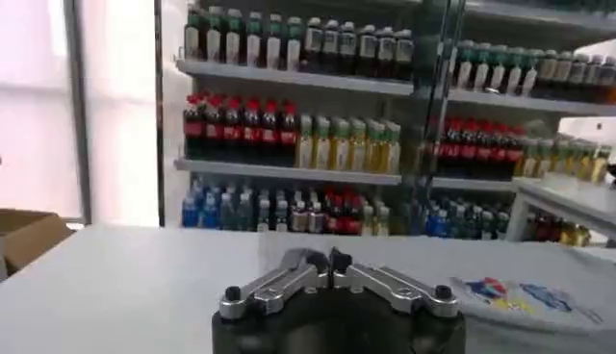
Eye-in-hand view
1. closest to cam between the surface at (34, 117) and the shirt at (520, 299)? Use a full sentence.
Looking at the surface at (34, 117) and the shirt at (520, 299), what sits nearer the lens is the shirt at (520, 299).
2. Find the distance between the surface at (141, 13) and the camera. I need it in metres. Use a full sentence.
The distance from the camera to the surface at (141, 13) comes out to 1.61 meters.
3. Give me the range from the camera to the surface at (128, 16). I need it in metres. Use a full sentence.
The camera is separated from the surface at (128, 16) by 1.60 meters.
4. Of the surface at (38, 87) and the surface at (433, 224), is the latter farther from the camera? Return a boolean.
false
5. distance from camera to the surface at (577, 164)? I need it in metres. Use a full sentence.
Seen from the camera, the surface at (577, 164) lies at a depth of 1.40 meters.
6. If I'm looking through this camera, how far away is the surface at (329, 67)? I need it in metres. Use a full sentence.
In this image, the depth of the surface at (329, 67) is roughly 1.24 meters.
